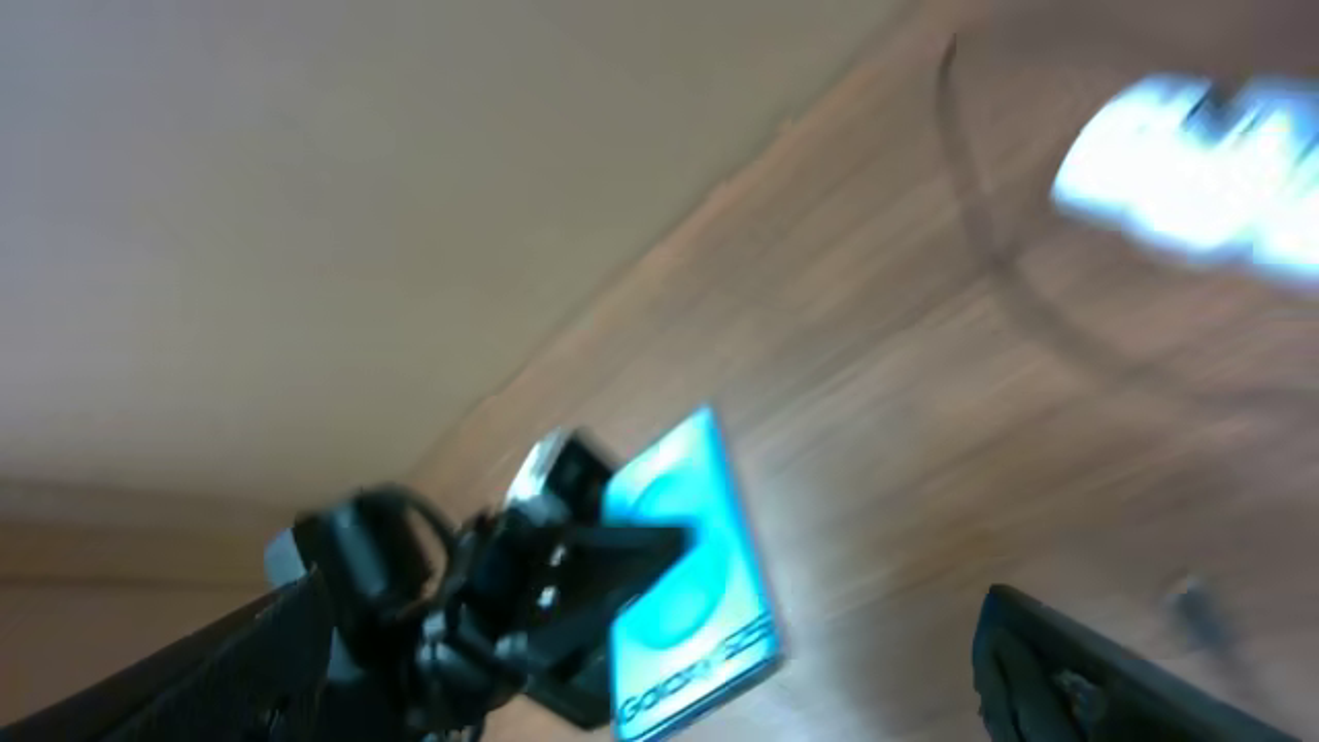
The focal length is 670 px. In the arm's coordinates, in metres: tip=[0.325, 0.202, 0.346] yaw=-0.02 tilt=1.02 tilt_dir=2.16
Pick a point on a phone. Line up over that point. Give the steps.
Phone: pixel (693, 637)
Spot straight below the gripper: (1126, 613)
Offset right in the picture ≈ -0.091 m
Offset up in the picture ≈ -0.009 m
Picture right, in the arm's axes = (cos(yaw), sin(yaw)) = (cos(-0.02), sin(-0.02)) = (1.000, -0.020)
Picture up, in the arm's axes = (-sin(yaw), cos(yaw)) = (0.020, 1.000)
Move = offset right · picture right + offset up · picture up = -0.091 · (1.000, -0.020) + (-0.009) · (0.020, 1.000) = (-0.091, -0.007) m
Target = tip + move = (0.325, 0.202) + (-0.091, -0.007) = (0.234, 0.195) m
Length of the move = √((-0.091)² + (-0.007)²) = 0.091 m
Already lined up (within 0.02 m)? 0.091 ≥ 0.02, so no
